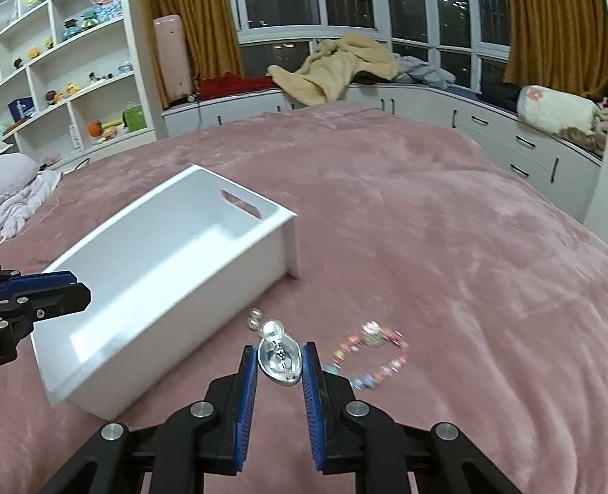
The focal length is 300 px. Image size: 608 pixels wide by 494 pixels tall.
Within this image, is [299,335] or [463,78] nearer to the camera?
[299,335]

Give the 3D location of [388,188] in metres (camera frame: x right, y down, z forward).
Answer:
(0.147, -0.103, 0.490)

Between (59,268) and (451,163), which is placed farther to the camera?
(451,163)

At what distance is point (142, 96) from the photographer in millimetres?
1052

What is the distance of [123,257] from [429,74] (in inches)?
85.76

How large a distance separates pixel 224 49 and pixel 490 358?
83.11 inches

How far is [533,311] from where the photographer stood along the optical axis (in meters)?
0.27

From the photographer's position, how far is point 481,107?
1.38 metres

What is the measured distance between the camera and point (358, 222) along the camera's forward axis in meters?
0.42

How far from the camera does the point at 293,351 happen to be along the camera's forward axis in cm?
11.6

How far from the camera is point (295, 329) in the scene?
295 millimetres

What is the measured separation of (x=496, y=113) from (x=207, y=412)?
1856 millimetres

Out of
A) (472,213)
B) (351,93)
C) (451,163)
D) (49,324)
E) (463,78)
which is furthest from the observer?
(463,78)

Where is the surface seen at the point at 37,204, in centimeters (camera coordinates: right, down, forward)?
(-102.2, -20.4, 78.5)

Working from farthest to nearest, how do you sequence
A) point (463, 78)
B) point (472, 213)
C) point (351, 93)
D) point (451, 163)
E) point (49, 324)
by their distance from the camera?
point (463, 78) > point (351, 93) > point (451, 163) > point (472, 213) > point (49, 324)

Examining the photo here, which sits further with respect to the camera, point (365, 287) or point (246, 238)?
point (365, 287)

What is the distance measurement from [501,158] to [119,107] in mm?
2012

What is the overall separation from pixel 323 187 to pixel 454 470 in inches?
18.89

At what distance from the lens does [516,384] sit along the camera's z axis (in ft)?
0.69

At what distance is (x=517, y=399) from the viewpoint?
0.647 ft

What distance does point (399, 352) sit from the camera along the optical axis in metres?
0.26

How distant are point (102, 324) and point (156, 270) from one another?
0.359 feet

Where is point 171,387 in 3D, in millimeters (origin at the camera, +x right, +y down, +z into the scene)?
(-131, 138, 248)
